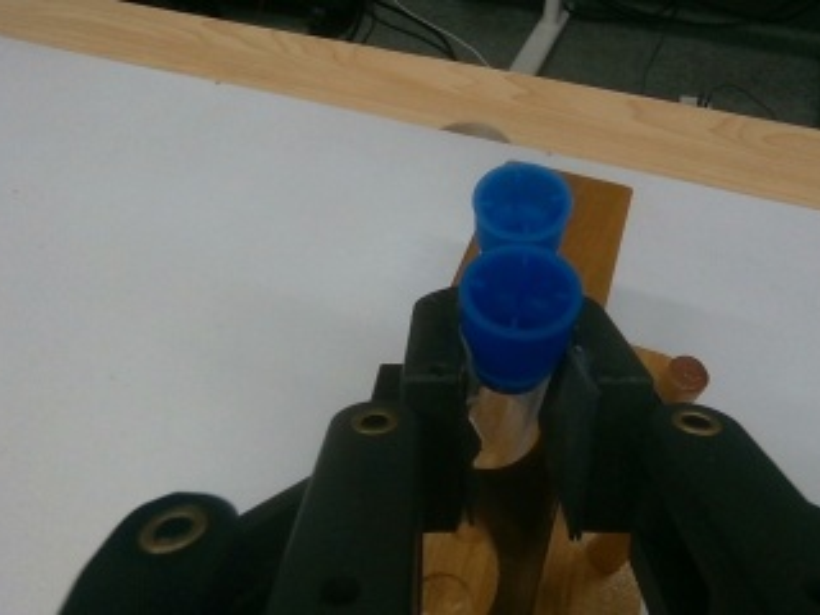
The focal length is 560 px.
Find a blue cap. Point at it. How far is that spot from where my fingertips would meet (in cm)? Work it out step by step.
Where the fingertips would meet: at (491, 339), depth: about 11.2 cm
Blue cap: at (521, 295), depth: about 8.4 cm
Forward = object depth - fingertip depth = 8.4 - 11.2 = -2.8 cm
Right of the fingertips: about 0.2 cm
Down from the fingertips: about -0.8 cm
Total distance = sqrt(forward^2 + right^2 + down^2) = sqrt((-2.8)^2 + 0.2^2 + (-0.8)^2) = 2.9 cm
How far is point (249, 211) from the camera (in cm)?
26.3
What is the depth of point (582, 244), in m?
0.134
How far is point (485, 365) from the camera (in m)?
0.086
